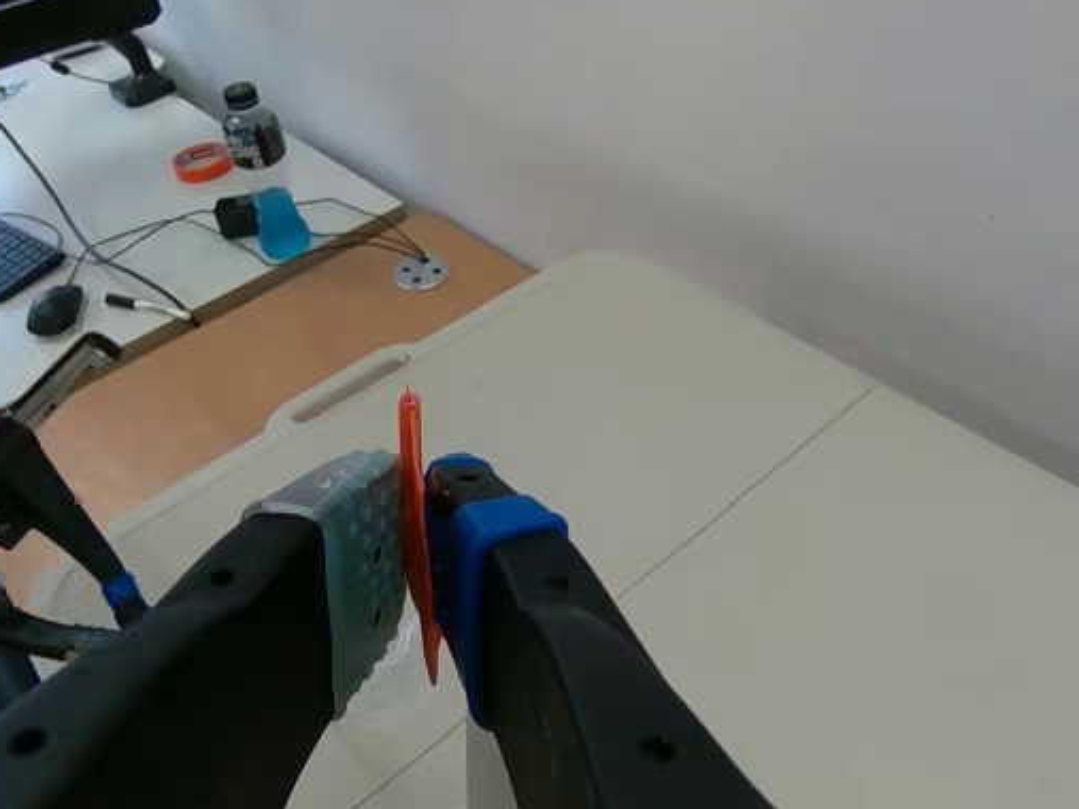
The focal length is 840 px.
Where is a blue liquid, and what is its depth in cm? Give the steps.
Location: (281, 230)
Endpoints: (261, 192), (293, 256)
Span in pixels = √((293 - 261)² + (256 - 192)²) = 72 px
Physical span ≈ 9.3 cm
Distance = focal length × physical span / span in pixels = 840 × 9.3 / 72 = 108.5 cm
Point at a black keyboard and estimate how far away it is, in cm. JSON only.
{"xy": [3, 262], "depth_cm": 117.6}
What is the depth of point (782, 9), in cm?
62.9
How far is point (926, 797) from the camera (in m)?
0.398
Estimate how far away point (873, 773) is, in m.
0.408
